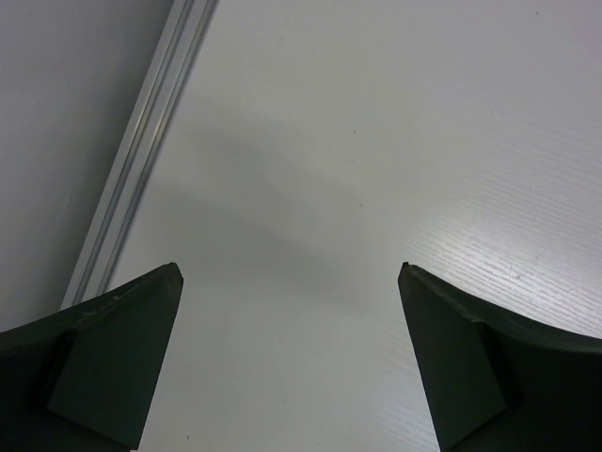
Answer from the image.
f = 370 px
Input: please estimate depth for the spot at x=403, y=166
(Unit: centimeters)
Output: Approximately 25.9 centimeters.
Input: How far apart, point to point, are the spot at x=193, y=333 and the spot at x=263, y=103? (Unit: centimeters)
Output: That's roughly 18.6 centimeters.
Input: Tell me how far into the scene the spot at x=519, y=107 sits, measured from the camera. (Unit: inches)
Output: I'd say 9.7 inches.
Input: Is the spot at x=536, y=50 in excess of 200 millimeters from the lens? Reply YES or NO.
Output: YES
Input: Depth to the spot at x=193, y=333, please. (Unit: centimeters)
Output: Estimated at 29.0 centimeters.
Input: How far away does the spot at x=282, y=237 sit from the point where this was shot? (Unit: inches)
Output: Roughly 10.8 inches from the viewpoint.
